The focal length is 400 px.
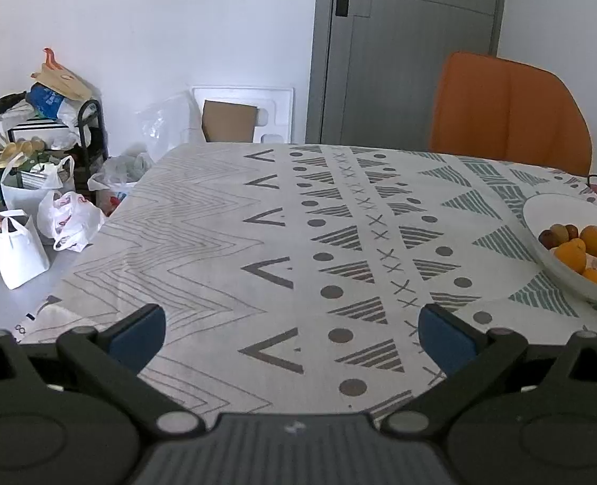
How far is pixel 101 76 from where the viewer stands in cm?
160.4

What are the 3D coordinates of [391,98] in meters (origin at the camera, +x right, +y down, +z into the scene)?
(0.440, -0.670, 1.719)

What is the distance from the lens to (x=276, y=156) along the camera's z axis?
21.76 inches

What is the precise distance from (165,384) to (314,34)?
1658mm

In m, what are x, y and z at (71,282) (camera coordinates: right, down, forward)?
(-0.200, 0.039, 0.305)

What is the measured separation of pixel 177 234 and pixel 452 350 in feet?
1.038

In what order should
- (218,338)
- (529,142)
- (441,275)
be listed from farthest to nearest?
(529,142) → (441,275) → (218,338)

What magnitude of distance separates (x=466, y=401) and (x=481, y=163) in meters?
0.613

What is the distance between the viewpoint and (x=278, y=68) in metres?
1.644

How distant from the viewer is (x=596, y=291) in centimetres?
29.2

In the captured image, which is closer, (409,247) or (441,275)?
(441,275)

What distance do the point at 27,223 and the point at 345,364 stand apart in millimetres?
1354

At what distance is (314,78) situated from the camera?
1664mm

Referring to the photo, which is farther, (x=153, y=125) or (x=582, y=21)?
(x=153, y=125)

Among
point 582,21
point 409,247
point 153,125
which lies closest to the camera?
point 409,247

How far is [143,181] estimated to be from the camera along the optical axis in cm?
47.2

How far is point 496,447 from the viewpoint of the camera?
0.170ft

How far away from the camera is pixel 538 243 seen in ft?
1.131

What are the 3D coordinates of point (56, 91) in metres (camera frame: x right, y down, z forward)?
(-1.111, -0.673, 1.454)

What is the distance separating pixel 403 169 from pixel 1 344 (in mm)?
535

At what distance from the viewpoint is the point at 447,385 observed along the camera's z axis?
0.073 meters

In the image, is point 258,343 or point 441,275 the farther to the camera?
point 441,275

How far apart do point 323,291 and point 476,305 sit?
13.7 cm
